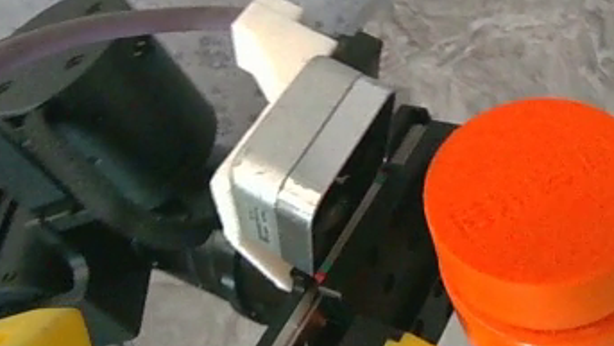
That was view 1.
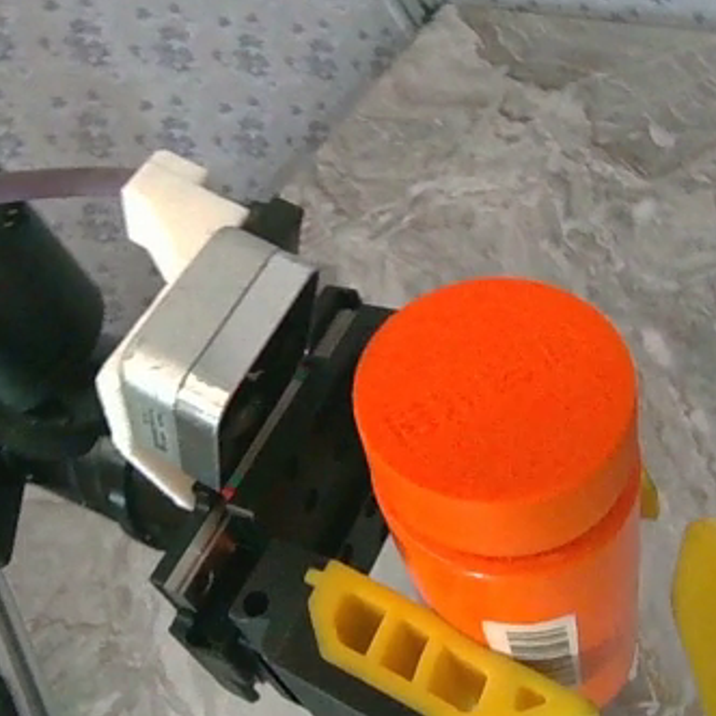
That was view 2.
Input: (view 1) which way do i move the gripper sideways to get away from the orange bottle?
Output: left
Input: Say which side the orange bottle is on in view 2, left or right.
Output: right
